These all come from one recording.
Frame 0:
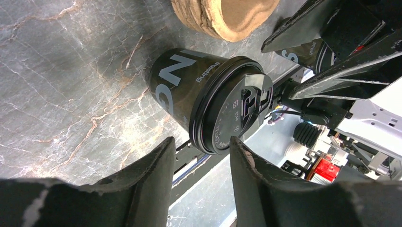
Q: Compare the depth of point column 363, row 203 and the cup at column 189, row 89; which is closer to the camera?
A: Point column 363, row 203 is nearer.
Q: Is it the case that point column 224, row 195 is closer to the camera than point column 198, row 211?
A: Nope
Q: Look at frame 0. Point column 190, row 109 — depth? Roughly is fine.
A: Maybe 0.16 metres.
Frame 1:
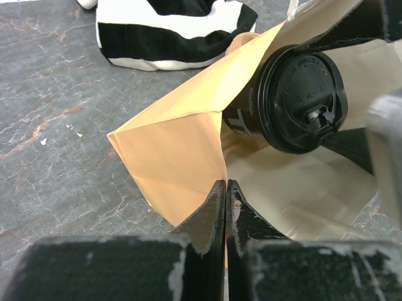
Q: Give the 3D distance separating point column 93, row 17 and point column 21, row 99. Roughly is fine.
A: Close to 0.22 metres.
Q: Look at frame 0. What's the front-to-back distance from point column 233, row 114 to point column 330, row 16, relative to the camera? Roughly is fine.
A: Around 0.04 metres, I think.
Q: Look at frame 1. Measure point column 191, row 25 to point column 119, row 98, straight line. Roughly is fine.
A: They're about 0.18 metres apart.
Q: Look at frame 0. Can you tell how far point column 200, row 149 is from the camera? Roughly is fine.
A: Roughly 0.16 metres.
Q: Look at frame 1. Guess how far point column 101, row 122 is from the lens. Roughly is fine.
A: About 0.44 metres from the camera.
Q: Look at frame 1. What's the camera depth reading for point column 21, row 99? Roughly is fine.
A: Around 0.44 metres.
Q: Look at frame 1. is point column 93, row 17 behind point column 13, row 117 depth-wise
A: Yep
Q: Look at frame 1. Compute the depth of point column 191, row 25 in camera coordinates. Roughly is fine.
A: Estimated at 0.48 metres.
